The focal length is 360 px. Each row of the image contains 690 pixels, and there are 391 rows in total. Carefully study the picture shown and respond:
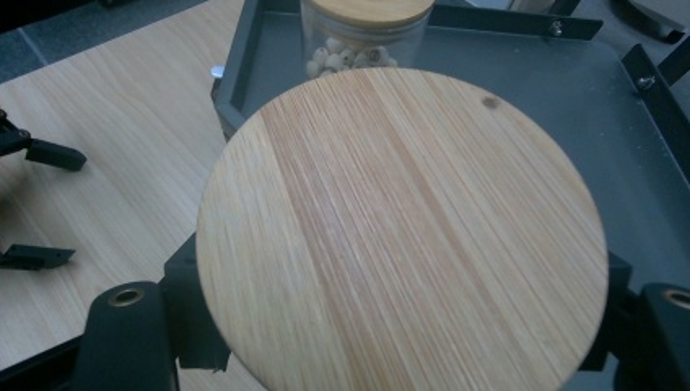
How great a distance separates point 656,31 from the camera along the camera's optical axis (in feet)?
5.565

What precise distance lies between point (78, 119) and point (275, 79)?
9.68 inches

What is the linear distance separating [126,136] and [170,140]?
4.4cm

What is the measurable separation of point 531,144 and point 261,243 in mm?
59

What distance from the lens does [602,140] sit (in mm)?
232

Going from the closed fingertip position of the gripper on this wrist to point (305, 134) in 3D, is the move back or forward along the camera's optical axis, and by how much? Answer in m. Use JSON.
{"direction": "back", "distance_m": 0.036}

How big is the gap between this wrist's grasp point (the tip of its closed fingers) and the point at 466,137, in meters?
0.045

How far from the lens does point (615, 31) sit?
5.483 feet

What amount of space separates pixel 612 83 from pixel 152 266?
0.380 metres

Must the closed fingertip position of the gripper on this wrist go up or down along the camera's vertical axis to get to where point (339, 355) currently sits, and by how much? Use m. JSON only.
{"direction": "down", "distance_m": 0.019}

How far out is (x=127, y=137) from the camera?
13.53 inches

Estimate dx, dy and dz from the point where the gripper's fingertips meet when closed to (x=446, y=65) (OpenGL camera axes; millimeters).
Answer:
(66, 101, -146)

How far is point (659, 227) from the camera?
20.2 centimetres

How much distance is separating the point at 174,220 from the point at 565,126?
1.014 ft

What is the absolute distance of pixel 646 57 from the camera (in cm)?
25.2

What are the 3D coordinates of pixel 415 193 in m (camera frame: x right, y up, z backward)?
(0.014, 0.000, -0.069)

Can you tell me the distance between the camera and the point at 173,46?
16.39 inches

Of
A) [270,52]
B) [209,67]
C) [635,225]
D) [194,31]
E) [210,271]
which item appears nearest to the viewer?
[210,271]

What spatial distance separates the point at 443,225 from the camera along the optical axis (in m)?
0.066

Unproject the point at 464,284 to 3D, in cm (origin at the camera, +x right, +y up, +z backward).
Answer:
(2.1, -1.5, -6.1)

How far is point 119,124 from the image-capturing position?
35.2 cm

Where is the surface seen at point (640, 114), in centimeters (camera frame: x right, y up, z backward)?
(20.8, 5.7, -24.7)

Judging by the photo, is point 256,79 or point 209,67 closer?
point 256,79

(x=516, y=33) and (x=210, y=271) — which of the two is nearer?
(x=210, y=271)

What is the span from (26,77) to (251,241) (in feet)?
1.526

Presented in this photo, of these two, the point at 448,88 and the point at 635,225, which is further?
the point at 635,225

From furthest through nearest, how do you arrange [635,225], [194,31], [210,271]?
1. [194,31]
2. [635,225]
3. [210,271]
